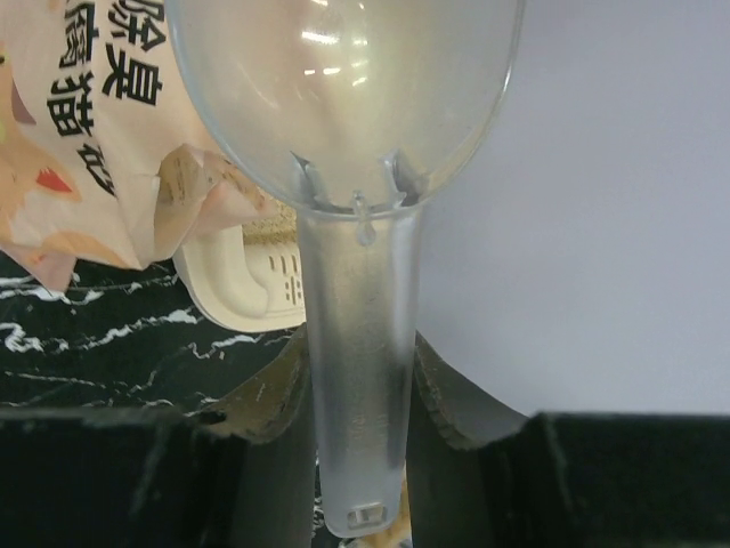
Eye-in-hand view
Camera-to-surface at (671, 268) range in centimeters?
~44.2 cm
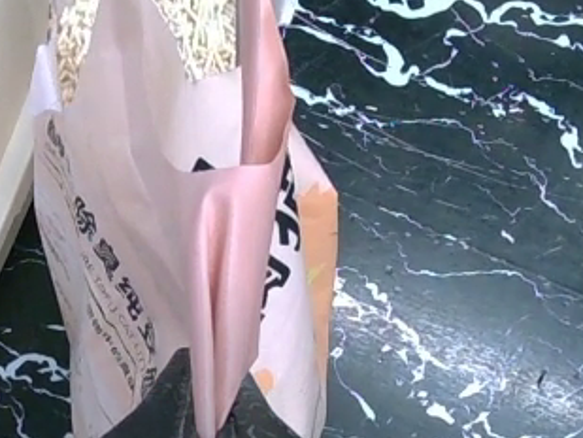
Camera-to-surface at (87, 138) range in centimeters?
~15.7 cm
